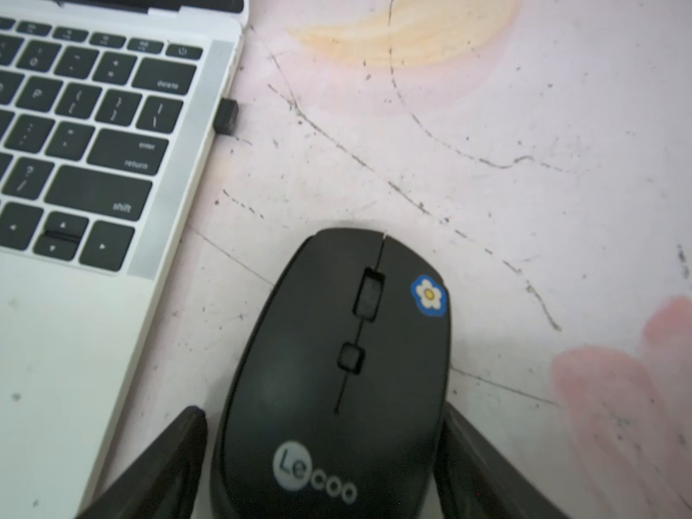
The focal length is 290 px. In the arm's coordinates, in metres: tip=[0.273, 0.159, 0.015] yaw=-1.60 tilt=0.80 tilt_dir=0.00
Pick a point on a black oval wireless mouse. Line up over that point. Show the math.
Black oval wireless mouse: at (343, 342)
Spot straight below the gripper: (315, 419)
Gap right in the image ~ 0.008 m
Gap up in the image ~ 0.021 m
Image right, in the arm's axes = (cos(yaw), sin(yaw)) = (cos(-1.60), sin(-1.60)) = (-0.029, -1.000)
Image up, in the arm's axes = (-sin(yaw), cos(yaw)) = (1.000, -0.029)
Move = gap right * image right + gap up * image up = 0.008 * (-0.029, -1.000) + 0.021 * (1.000, -0.029) = (0.021, -0.009) m
New position = tip + move = (0.273, 0.159) + (0.021, -0.009) = (0.294, 0.150) m
Distance to move = sqrt(0.021**2 + (-0.009)**2) = 0.023 m
Lined up to begin with (within 0.02 m)? 0.023 >= 0.02, so no
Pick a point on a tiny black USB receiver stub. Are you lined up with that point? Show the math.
Tiny black USB receiver stub: at (226, 116)
Spot straight below the gripper: (315, 419)
Gap right in the image ~ -0.038 m
Gap up in the image ~ 0.107 m
Image right, in the arm's axes = (cos(yaw), sin(yaw)) = (cos(-1.60), sin(-1.60)) = (-0.029, -1.000)
Image up, in the arm's axes = (-sin(yaw), cos(yaw)) = (1.000, -0.029)
Move = gap right * image right + gap up * image up = -0.038 * (-0.029, -1.000) + 0.107 * (1.000, -0.029) = (0.108, 0.035) m
New position = tip + move = (0.273, 0.159) + (0.108, 0.035) = (0.381, 0.194) m
Distance to move = sqrt(0.108**2 + 0.035**2) = 0.114 m
Lined up (within 0.02 m)? 0.114 >= 0.02, so no
